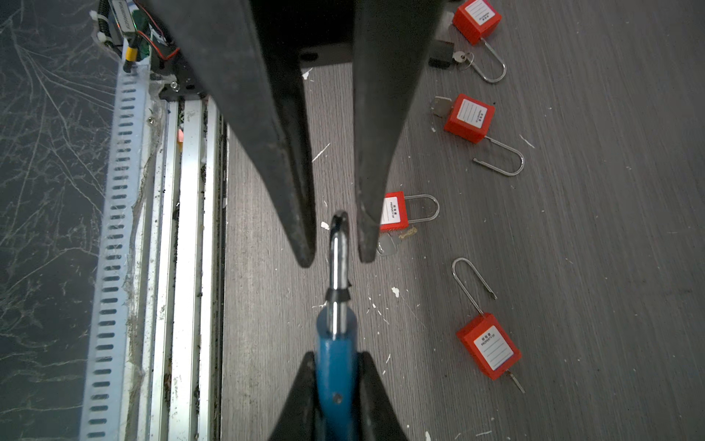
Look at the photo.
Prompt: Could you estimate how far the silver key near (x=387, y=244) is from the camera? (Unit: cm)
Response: 28 cm.

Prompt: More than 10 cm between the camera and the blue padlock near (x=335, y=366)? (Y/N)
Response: N.

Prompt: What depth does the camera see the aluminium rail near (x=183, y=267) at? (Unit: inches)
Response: 11 in.

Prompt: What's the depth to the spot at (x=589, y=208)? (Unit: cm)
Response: 29 cm.

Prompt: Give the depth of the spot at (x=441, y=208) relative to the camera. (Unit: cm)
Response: 29 cm.

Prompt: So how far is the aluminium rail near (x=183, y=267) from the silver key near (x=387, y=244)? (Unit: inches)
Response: 9 in.

